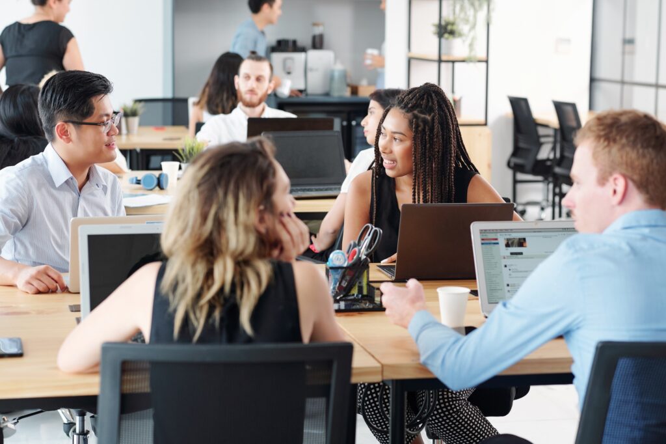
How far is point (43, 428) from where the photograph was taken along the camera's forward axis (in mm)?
3074

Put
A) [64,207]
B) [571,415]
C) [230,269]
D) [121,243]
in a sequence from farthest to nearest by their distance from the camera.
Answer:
[571,415], [64,207], [121,243], [230,269]

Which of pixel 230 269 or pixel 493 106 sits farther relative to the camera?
pixel 493 106

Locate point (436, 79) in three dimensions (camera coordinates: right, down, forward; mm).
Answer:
(814, -1115, 7059)

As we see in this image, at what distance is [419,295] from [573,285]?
421 millimetres

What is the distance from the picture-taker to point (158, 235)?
6.28 ft

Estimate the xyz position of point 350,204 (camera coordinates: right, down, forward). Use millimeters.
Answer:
(55, -53, 2764)

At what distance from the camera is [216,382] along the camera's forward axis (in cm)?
128

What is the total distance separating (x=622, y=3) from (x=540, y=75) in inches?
35.0

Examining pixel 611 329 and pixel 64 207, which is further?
pixel 64 207

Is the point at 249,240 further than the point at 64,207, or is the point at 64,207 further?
the point at 64,207

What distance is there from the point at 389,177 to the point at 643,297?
1432mm

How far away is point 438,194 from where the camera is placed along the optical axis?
2.75 meters

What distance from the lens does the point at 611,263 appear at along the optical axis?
4.76ft

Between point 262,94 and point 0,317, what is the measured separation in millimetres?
3044

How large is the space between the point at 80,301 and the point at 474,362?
101 cm

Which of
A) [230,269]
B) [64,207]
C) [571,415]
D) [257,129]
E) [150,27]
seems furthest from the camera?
[150,27]

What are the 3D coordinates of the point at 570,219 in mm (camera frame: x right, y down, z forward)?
(570, -5, 2164)

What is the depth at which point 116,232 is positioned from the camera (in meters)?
1.88

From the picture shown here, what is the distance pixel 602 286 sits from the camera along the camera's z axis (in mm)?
1447

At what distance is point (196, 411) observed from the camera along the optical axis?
4.28 ft

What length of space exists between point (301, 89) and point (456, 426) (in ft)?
21.6

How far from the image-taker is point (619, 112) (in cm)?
156
